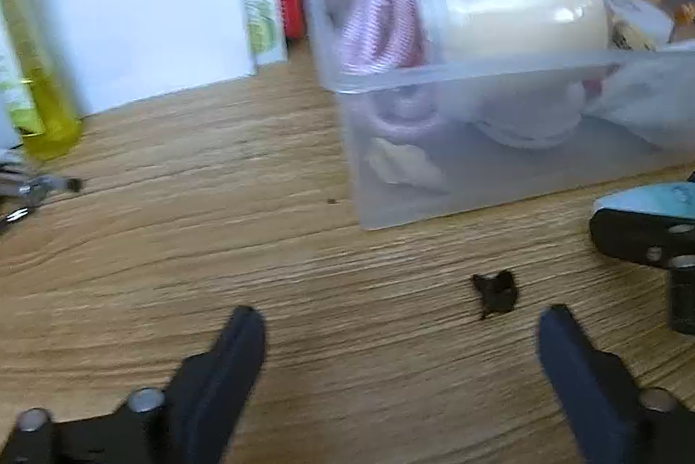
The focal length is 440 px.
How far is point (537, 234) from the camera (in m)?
0.179
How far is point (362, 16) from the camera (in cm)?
18.1
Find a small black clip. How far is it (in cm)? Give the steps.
Position in the image: (494, 294)
Edge pixels: (476, 298), (518, 287)
Apparent size = √((518 - 476)² + (298 - 287)²) = 43 px
True size ≈ 1.6 cm
Depth = focal length × true size / apparent size = 440 × 1.6 / 43 = 16.4 cm
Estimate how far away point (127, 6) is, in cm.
20.4
